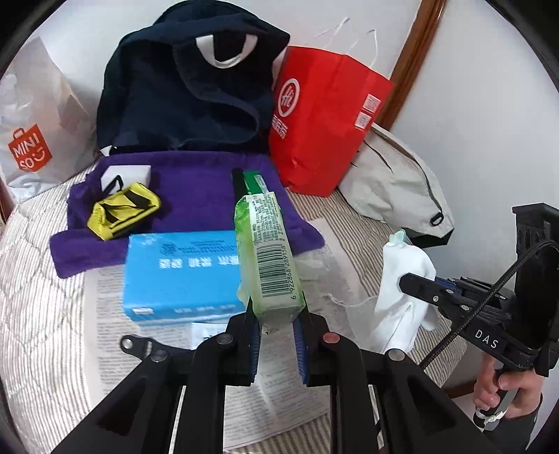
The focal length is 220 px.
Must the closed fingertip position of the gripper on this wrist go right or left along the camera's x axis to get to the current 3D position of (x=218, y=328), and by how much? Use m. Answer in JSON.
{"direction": "left", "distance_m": 0.062}

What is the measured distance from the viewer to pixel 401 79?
1.441 feet

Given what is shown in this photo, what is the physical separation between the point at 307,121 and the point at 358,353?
34.3cm

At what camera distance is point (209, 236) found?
216 mm

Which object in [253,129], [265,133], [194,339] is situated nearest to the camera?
[194,339]

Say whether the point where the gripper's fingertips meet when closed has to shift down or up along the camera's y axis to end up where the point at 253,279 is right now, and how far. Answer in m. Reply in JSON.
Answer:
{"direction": "up", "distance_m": 0.018}

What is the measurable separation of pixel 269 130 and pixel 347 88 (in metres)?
0.21

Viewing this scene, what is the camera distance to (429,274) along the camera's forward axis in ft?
0.53

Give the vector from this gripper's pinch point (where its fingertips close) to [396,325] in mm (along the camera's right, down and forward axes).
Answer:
(103, 36, 23)

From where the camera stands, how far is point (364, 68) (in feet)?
0.75

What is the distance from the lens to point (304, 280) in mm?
288

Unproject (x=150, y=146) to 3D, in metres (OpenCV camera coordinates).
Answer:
(-0.229, -0.175, 0.312)

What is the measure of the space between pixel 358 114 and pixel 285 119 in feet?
0.46

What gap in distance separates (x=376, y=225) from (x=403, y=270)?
0.959 feet

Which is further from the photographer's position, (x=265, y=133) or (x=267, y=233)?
(x=265, y=133)

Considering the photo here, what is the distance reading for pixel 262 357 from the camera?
20.6 cm

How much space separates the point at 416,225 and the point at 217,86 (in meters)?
0.48

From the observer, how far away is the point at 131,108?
30.0 centimetres

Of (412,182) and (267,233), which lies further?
(412,182)

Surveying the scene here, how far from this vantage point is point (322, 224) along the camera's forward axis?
366mm

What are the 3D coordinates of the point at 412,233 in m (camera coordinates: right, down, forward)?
(0.350, -0.023, 0.470)

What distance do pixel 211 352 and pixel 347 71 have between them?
36.4cm

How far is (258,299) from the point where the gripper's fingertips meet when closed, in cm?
4.1

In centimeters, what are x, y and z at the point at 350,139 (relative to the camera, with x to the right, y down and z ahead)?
(12.9, -18.0, 32.9)

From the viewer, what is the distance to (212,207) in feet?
1.05

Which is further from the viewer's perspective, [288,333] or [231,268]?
[288,333]

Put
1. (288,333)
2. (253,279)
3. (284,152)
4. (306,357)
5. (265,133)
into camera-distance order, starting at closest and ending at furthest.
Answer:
1. (306,357)
2. (253,279)
3. (288,333)
4. (284,152)
5. (265,133)
